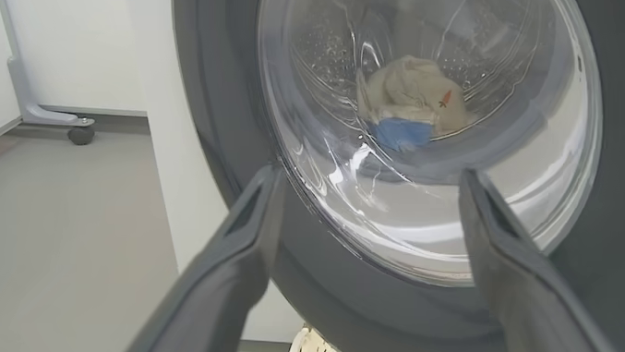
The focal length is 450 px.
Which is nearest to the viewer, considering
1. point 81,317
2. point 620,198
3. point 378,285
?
point 620,198

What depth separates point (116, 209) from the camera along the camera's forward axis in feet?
3.224

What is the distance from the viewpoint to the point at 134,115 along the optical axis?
46.60 inches

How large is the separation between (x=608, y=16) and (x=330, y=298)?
1.016 feet

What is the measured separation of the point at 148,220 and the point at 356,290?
2.185ft

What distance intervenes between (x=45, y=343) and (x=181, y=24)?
559mm

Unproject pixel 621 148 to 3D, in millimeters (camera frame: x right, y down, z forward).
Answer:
(151, -12, 202)

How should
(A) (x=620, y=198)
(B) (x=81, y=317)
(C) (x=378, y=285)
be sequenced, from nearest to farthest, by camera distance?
(A) (x=620, y=198)
(C) (x=378, y=285)
(B) (x=81, y=317)

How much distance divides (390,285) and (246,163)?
0.186 metres

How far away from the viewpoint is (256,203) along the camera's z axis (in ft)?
0.307

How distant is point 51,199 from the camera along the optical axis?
1022mm

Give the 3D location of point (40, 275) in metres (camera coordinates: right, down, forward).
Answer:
(-0.458, 0.166, 0.840)

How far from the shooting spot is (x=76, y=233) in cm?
92.7

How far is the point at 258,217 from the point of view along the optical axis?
0.089 meters

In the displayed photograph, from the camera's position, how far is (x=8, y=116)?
1.158 meters

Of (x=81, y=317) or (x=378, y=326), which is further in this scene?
(x=81, y=317)

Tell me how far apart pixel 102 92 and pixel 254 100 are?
857 mm

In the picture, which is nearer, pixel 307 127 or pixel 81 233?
pixel 307 127

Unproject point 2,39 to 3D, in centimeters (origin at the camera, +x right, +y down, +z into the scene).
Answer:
(-72.3, -32.1, 108.9)

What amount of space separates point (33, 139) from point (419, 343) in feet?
4.022

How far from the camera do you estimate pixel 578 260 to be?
0.243 meters

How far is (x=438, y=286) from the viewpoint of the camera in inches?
13.53

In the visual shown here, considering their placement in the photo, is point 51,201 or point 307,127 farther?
point 51,201
